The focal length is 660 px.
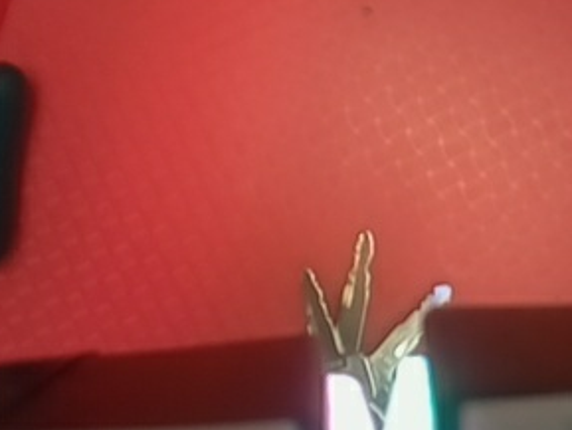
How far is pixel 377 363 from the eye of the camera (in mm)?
228

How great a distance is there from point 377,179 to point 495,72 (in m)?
0.056

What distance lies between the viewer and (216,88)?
0.233 meters

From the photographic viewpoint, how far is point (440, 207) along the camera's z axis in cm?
22.3

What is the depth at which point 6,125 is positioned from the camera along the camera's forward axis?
0.232m

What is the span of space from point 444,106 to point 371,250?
0.185 ft

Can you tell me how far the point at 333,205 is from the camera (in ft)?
0.751

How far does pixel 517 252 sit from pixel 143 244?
0.431 feet

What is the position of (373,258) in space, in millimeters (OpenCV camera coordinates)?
(30, 15, 228)

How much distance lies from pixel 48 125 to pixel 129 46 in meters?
0.041

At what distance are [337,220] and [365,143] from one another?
0.029m

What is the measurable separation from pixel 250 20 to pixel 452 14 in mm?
71

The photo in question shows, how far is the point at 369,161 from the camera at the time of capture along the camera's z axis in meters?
0.226

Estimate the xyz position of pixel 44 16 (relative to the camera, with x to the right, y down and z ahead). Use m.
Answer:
(-0.088, -0.071, 0.242)

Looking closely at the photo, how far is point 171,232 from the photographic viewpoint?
0.238 m

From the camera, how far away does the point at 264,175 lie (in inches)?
9.14

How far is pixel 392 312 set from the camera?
0.228 m

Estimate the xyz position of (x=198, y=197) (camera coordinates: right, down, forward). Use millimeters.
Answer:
(-31, -6, 236)
